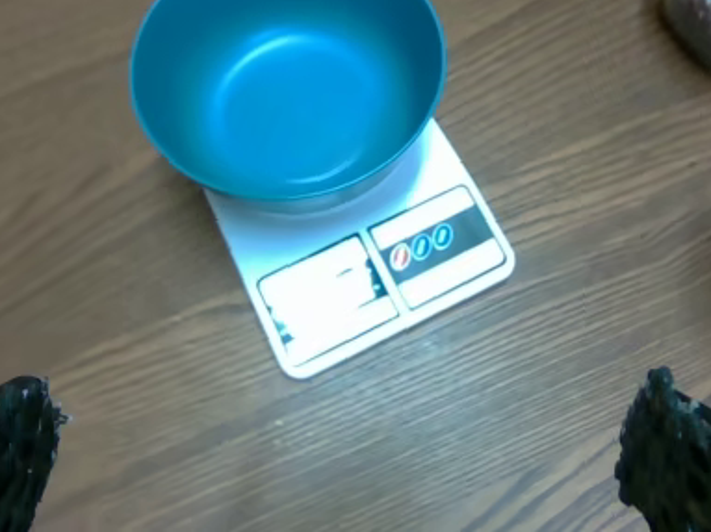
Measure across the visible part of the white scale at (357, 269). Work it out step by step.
Physical span: about 15.1 cm
Edges: (248, 289), (478, 190)
Span in the image = sqrt((478 - 248)^2 + (289 - 190)^2) = 250 px
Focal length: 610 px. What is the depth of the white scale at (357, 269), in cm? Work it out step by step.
Distance = focal length * physical span / span in the image = 610 * 15.1 / 250 = 36.8 cm
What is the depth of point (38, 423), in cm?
9.2
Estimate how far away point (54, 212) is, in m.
0.399
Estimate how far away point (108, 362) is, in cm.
35.9
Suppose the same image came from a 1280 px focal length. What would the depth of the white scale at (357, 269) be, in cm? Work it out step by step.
Distance = focal length * physical span / span in the image = 1280 * 15.1 / 250 = 77.3 cm
